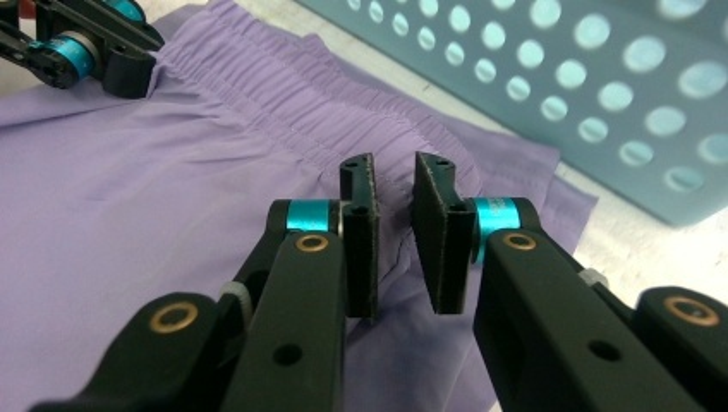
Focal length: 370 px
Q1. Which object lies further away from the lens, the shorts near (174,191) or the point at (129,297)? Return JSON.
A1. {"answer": "shorts near (174,191)"}

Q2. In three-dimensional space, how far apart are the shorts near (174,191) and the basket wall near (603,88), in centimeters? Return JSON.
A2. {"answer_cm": 15.2}

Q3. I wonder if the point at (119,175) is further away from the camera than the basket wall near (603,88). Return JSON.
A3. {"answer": true}

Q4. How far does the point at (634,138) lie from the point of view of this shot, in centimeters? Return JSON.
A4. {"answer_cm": 12.2}

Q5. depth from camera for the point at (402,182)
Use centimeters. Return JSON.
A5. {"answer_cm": 12.4}

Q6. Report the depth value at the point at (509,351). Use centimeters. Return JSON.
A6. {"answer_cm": 6.5}

